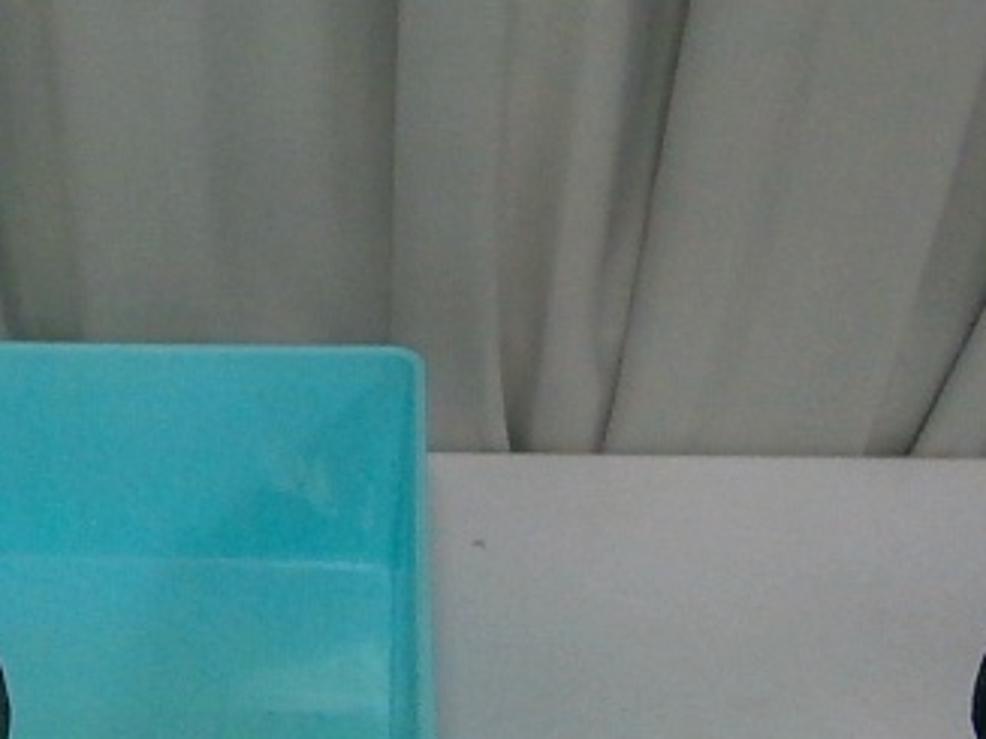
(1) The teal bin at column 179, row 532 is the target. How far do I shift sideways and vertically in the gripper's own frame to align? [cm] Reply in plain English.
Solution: In the gripper frame, pointing the fingers straight at the teal bin at column 179, row 532 calls for a shift of 8.4 cm to the left and 22.6 cm down.
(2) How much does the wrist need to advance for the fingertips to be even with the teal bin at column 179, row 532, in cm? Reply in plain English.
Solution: Along where the gripper points, the separation between its tips and the teal bin at column 179, row 532 is 32.6 cm.
